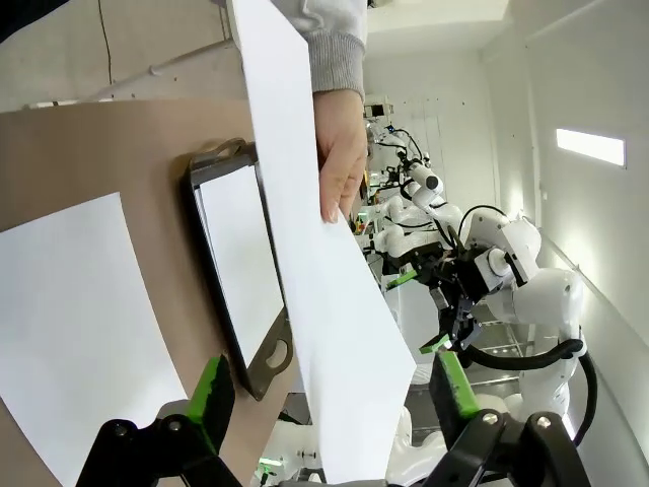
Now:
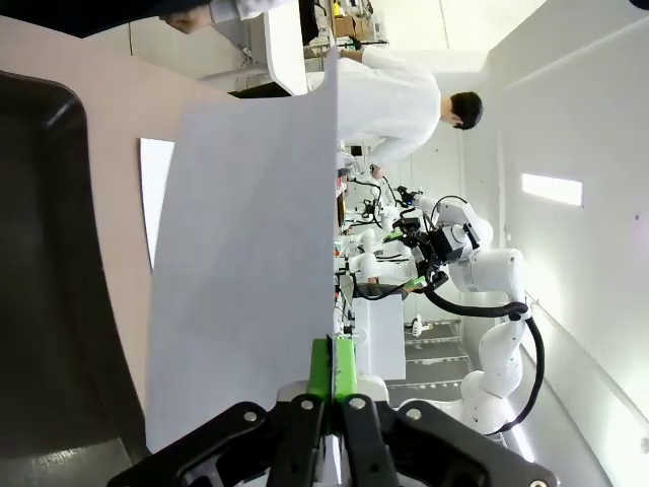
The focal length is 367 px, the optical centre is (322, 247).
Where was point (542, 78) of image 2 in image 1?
[571, 25]
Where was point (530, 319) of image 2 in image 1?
[585, 353]
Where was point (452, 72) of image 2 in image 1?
[472, 21]
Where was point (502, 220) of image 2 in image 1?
[537, 178]
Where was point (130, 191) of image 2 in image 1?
out of view
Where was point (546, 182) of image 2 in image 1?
[583, 137]
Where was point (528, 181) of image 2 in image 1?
[564, 136]
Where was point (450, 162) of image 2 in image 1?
[478, 116]
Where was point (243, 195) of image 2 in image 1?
out of view
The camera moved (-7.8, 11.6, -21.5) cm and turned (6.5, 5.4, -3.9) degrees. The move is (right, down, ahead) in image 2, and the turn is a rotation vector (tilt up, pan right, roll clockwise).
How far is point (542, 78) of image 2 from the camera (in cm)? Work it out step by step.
Match in image 1: (571, 25)
Lens distortion: too large to triangulate
Depth ≈ 255.3 cm
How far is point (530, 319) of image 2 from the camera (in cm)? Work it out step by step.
Match in image 1: (585, 353)
Lens distortion: too large to triangulate
Depth ≈ 75.7 cm
